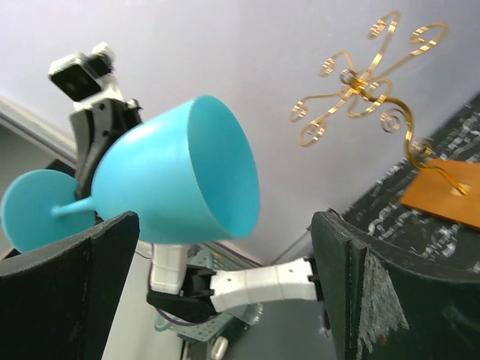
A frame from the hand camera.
What is the remaining forward travel for the fingers to reach the rack at column 360, row 83? [centimetres]
The rack at column 360, row 83: 30.9 cm.

The rack at column 360, row 83, left or right of the fingertips, and how much? [centimetres]
Around 19.3 cm to the right.

